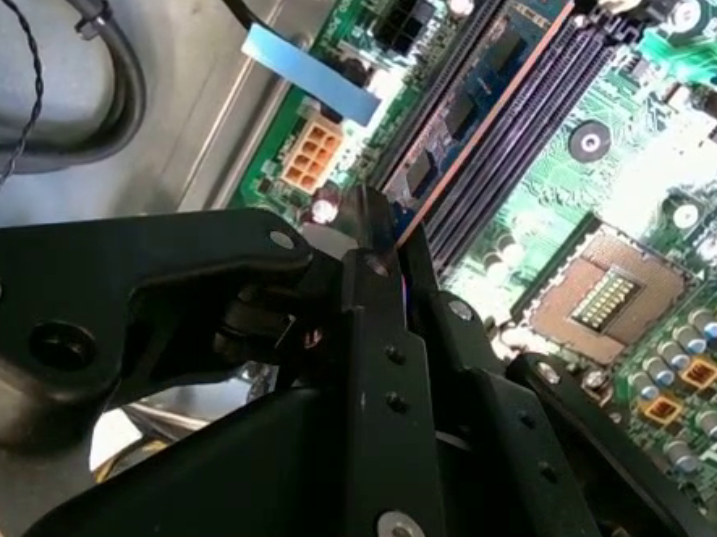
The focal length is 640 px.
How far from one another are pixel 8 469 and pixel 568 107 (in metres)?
0.154

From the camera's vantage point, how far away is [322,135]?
0.546ft

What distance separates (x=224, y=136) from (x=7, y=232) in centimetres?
11.6

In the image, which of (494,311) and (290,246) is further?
(494,311)

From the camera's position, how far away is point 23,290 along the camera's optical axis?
0.071m

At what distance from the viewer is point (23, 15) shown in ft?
0.562

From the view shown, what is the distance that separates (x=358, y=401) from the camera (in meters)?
0.079

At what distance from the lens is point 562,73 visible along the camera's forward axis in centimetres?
16.5

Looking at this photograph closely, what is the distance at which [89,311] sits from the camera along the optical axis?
0.239 ft

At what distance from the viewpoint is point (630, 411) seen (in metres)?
0.230

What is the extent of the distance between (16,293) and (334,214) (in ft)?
0.360

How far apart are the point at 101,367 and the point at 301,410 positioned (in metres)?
0.027

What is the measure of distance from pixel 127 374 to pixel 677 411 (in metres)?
0.197

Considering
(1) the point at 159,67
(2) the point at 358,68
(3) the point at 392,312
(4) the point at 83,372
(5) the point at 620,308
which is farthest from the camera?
(5) the point at 620,308

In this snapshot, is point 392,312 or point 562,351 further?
point 562,351

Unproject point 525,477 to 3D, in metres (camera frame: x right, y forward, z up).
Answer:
(0.020, 0.079, -0.026)

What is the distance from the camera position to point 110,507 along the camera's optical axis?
6.0 centimetres

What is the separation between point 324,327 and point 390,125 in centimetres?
8.3

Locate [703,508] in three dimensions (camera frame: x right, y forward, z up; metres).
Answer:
(0.133, 0.249, -0.093)

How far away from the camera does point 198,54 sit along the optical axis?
18.0 centimetres

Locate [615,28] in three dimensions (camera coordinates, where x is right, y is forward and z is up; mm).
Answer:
(61, 151, 57)

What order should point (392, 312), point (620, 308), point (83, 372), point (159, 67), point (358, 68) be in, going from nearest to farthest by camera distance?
point (83, 372), point (392, 312), point (358, 68), point (159, 67), point (620, 308)
